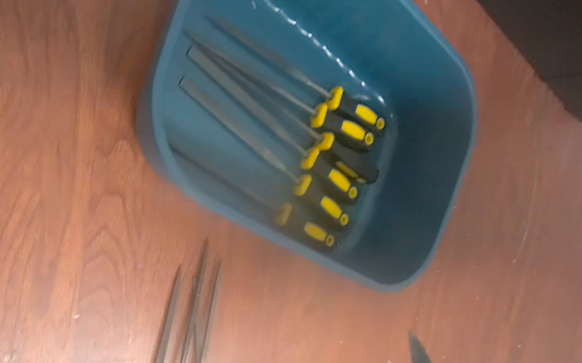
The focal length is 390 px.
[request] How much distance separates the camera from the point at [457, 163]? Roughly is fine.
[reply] Approx. 339 millimetres.
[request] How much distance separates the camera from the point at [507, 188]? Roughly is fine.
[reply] Approx. 526 millimetres.
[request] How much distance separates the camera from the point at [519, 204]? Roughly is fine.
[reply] Approx. 544 millimetres.
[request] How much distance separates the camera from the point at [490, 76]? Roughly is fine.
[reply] Approx. 487 millimetres.
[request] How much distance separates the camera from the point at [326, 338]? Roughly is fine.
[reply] Approx. 363 millimetres.
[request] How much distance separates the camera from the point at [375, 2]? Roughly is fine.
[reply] Approx. 293 millimetres.
